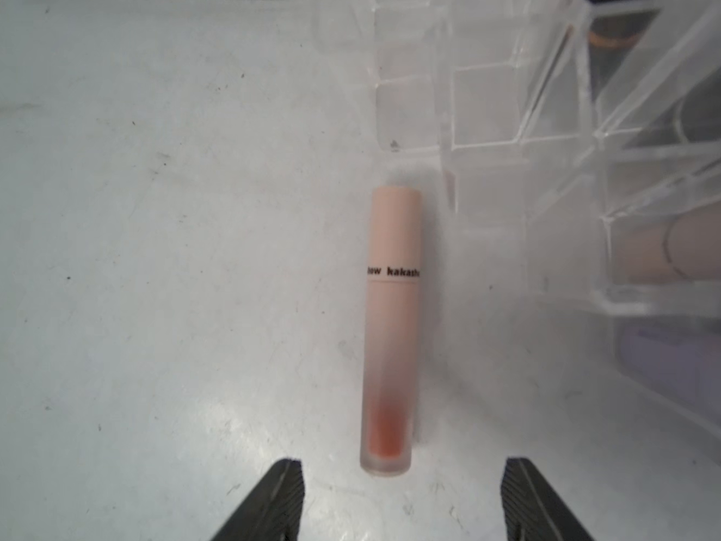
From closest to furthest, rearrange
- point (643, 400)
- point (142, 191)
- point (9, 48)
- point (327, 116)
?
1. point (643, 400)
2. point (327, 116)
3. point (142, 191)
4. point (9, 48)

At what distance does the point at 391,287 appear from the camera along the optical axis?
0.123 m

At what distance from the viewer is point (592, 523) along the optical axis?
0.117m

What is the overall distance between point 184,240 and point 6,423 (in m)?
0.115

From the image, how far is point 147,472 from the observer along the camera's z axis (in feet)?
0.538

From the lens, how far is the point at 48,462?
0.581ft

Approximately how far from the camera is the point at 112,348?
17.2 cm

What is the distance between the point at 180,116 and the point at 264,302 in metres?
0.085

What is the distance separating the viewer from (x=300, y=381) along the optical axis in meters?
0.148

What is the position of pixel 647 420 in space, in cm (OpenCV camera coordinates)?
(9.8, 4.8, 11.4)

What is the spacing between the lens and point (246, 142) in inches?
6.29

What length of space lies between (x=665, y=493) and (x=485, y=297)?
8.5 cm

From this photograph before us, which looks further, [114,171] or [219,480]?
[114,171]

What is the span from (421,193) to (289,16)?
9.1 cm

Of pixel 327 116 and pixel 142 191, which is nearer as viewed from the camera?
pixel 327 116

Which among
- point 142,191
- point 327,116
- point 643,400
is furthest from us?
point 142,191

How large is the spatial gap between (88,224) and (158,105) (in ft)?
0.191

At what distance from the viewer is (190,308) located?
6.41 inches

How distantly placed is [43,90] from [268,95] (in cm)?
11.3

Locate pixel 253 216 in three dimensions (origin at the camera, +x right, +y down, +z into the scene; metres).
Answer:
(-0.043, -0.021, 0.157)

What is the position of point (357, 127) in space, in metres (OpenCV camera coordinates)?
(-0.001, -0.054, 0.148)

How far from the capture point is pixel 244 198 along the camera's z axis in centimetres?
15.9
